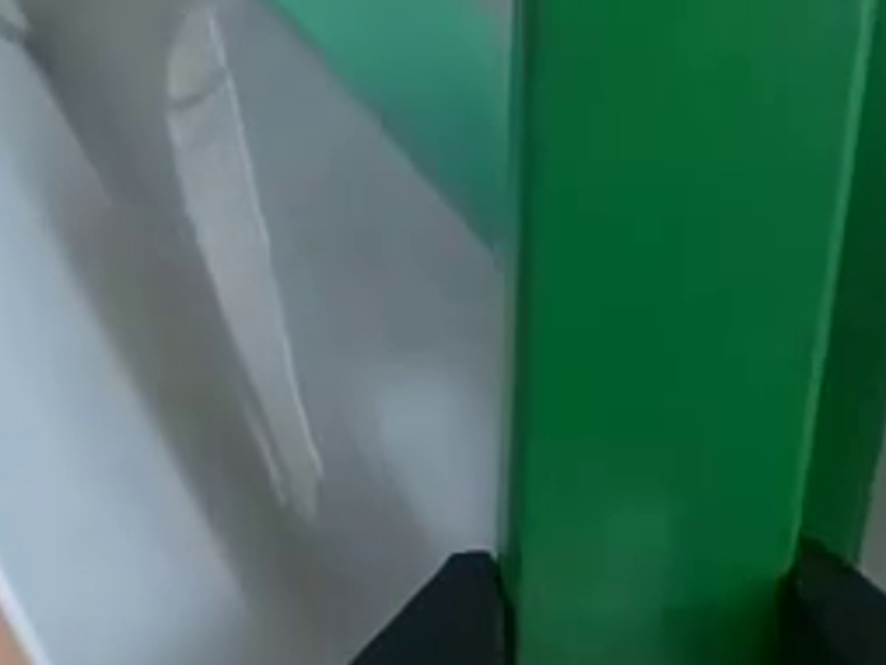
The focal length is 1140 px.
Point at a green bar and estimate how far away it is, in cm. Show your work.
Position in the image: (691, 19)
Edges: (517, 352), (822, 362)
Size in pixels = sqrt((822 - 517)^2 + (362 - 352)^2) = 305 px
Actual size: about 2.3 cm
Distance from the camera = focal length * actual size / size in pixels = 1140 * 2.3 / 305 = 8.6 cm
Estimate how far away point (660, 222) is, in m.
0.08
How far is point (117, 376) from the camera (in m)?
0.14
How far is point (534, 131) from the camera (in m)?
0.08
